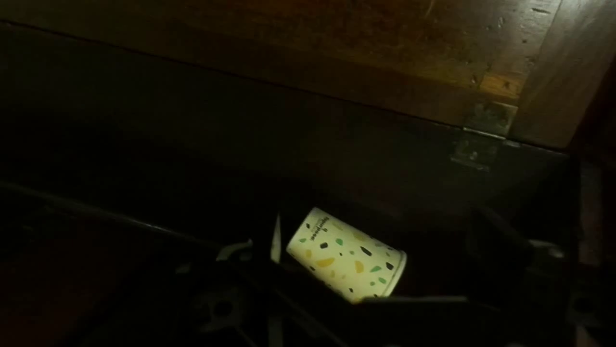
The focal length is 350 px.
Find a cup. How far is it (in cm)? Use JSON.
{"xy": [347, 257], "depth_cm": 35.2}
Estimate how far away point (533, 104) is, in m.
0.333
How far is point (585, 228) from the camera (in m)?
0.298
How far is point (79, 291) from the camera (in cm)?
39.6
